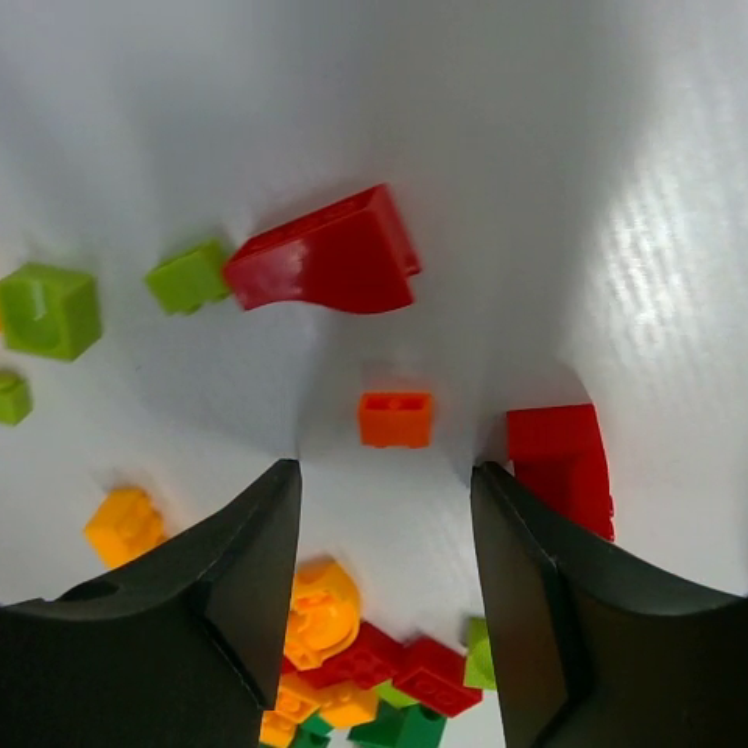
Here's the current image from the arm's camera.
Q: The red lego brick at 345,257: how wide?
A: 1.8 centimeters
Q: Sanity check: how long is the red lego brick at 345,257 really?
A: 3.3 centimeters
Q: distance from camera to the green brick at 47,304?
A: 13.1 centimeters
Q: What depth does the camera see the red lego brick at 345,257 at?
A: 10.9 centimeters
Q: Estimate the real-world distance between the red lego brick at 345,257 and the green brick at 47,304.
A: 7.0 centimeters
